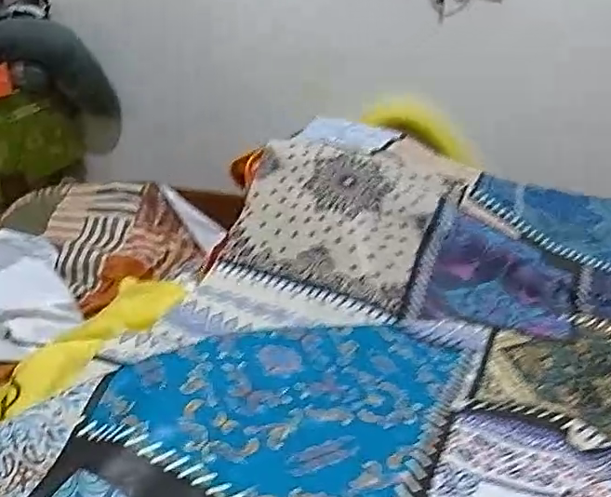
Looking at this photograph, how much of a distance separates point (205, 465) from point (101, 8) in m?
1.63

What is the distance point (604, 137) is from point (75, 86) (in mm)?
1449

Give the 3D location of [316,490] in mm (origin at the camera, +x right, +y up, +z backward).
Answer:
(10, -140, -317)

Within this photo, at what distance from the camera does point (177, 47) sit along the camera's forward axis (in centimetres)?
158.8

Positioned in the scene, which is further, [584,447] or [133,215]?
[133,215]

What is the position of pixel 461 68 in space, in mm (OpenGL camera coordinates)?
(412, 470, -1391)

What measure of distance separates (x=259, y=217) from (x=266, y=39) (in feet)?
3.22

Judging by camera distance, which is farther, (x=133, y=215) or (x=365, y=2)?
(x=365, y=2)

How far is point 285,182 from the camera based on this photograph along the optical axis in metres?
0.70

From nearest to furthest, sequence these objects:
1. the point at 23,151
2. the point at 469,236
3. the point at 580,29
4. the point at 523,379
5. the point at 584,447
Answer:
the point at 584,447, the point at 523,379, the point at 469,236, the point at 580,29, the point at 23,151

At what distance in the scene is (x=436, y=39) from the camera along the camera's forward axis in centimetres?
138.0

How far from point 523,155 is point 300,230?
1000mm

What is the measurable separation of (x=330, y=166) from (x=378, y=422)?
39.7 centimetres

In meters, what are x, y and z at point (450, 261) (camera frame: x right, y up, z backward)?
(0.172, -0.009, -0.669)

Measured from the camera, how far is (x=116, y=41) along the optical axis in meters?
1.63

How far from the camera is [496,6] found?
1.29 meters

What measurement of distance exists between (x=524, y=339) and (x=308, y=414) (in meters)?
0.24

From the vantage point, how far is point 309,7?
4.723 ft

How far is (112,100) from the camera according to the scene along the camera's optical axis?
1677 millimetres

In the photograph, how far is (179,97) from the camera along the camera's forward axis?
1.66 m

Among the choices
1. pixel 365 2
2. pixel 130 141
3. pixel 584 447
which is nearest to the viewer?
pixel 584 447

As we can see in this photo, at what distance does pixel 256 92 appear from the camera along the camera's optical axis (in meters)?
1.59

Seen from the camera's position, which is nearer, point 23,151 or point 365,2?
point 365,2
